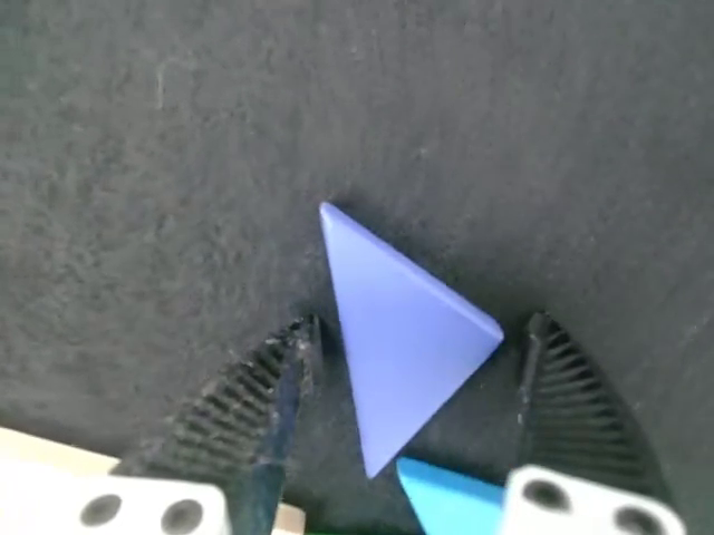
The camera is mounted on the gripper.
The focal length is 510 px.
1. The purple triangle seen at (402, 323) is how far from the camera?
11.0 cm
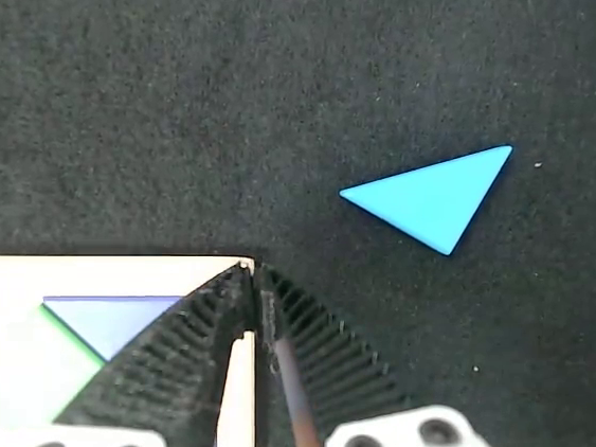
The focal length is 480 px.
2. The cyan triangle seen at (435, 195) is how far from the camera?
13.6 cm
